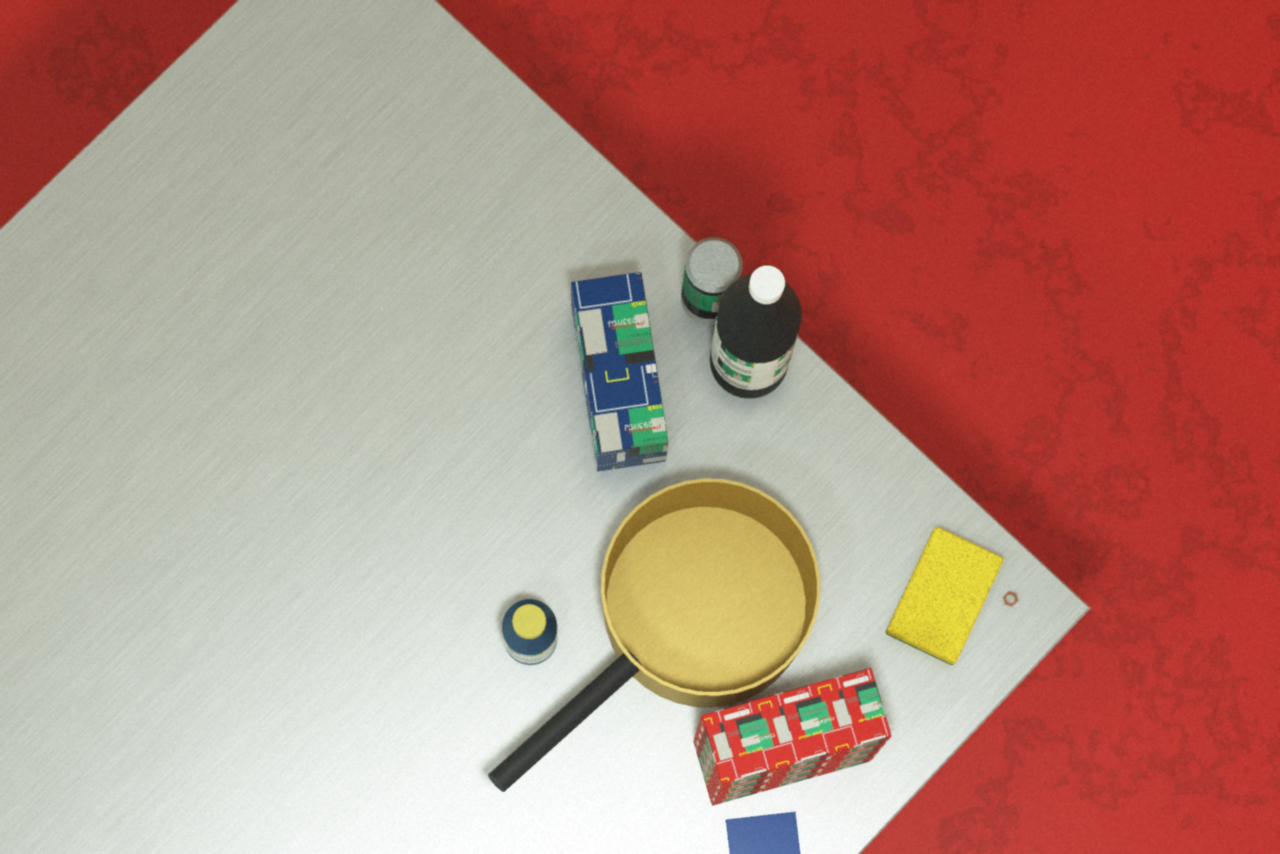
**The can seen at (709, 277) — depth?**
308 cm

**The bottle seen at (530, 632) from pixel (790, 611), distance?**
27 cm

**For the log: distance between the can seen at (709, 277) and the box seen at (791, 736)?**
44 cm

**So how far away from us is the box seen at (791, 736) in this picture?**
292 cm

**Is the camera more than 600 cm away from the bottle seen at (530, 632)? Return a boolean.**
false

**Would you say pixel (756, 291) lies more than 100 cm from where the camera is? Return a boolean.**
true

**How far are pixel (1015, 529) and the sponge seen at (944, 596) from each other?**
83 cm

